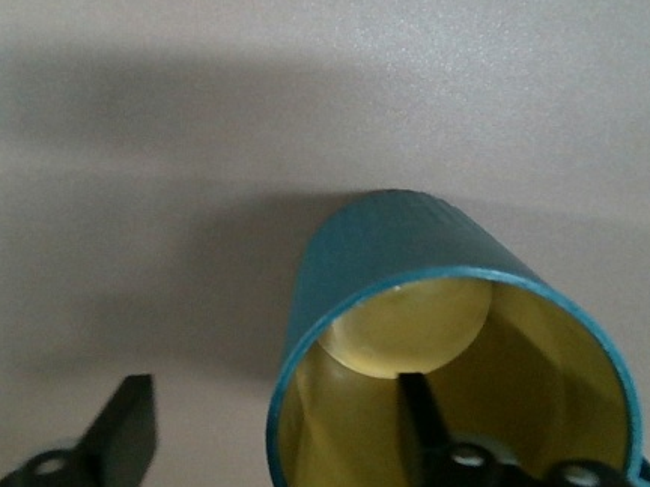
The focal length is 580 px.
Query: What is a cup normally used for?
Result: A cup is normally used for holding drinks.
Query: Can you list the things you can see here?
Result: I can see a blue cup with a yellow inside, two black gripper fingers, and a plain pale surface with shadows on it.
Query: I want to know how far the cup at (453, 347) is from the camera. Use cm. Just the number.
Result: 21.8
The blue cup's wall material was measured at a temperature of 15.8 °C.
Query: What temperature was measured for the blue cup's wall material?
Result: It was measured at 15.8 °C.
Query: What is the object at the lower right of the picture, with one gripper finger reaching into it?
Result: It looks like a cup lying on its side, blue outside and yellow inside.
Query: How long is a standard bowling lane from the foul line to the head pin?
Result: It is 60 feet, or about 18.3 metres, long.
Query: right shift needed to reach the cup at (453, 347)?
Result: Yes.
